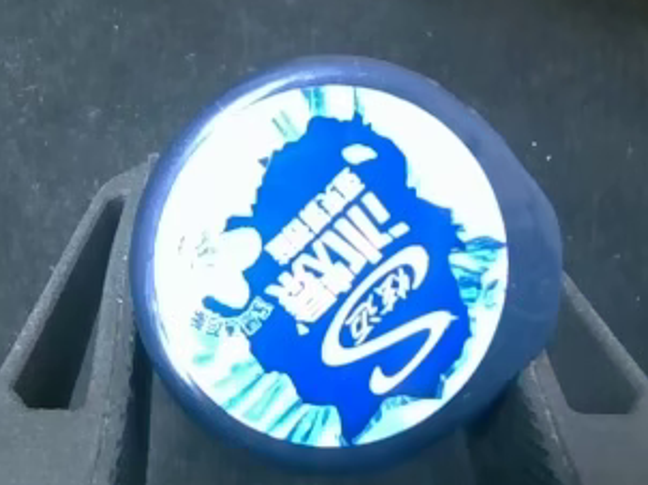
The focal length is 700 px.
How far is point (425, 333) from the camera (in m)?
0.08
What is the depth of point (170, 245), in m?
0.08
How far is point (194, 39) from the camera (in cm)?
16.1
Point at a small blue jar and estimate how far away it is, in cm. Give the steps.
Location: (346, 252)
Edges: (191, 414), (484, 121)
Size in the image = sqrt((484 - 191)^2 + (414 - 121)^2) = 414 px
Real size ≈ 4.8 cm
Distance = focal length * real size / size in the image = 700 * 4.8 / 414 = 8.1 cm
